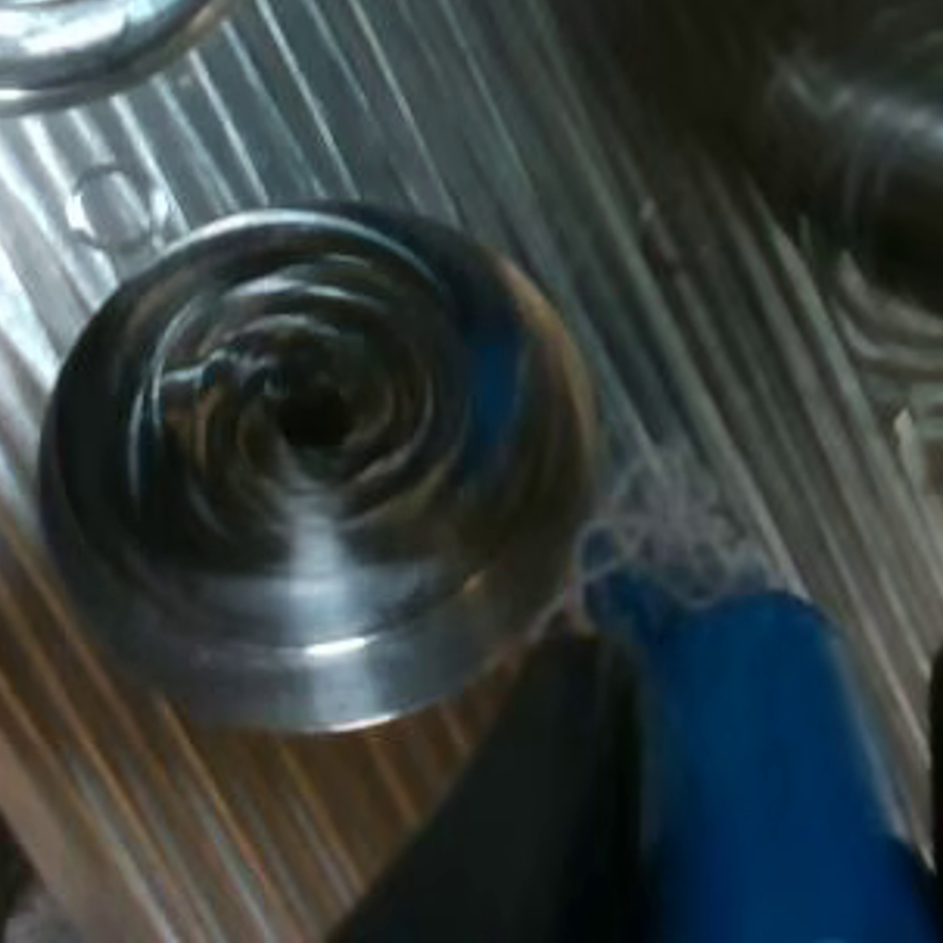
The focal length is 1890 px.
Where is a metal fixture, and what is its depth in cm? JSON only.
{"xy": [322, 443], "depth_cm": 14.5}
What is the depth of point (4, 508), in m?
0.137
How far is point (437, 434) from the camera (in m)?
0.146
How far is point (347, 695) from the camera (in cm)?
14.6
